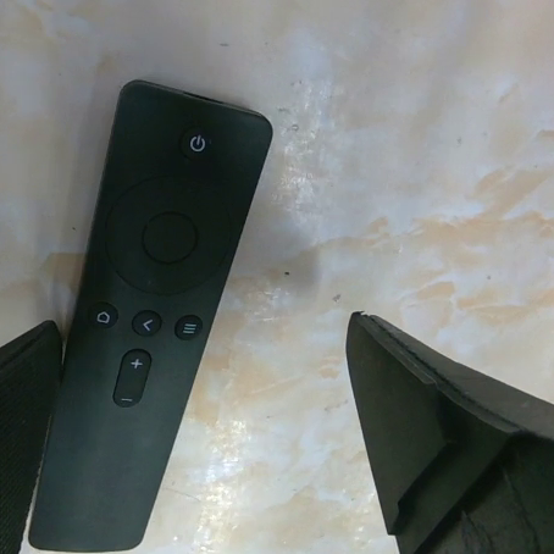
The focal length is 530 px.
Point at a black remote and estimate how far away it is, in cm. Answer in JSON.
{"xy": [189, 142], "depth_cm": 12.4}
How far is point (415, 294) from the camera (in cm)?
17.4
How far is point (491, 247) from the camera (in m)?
0.172
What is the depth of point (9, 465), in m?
0.107
